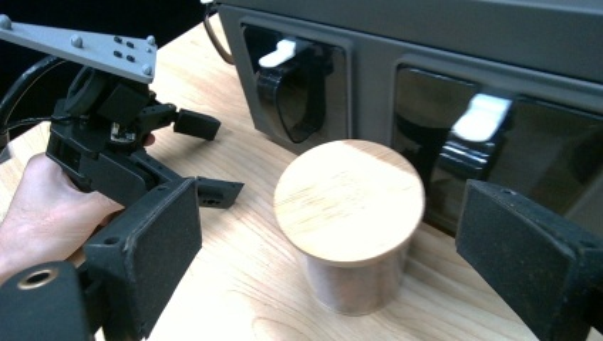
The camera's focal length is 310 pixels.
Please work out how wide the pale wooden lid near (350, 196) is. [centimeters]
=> ~6.5 cm.
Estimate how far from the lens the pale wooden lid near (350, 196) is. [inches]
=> ~5.5 in.
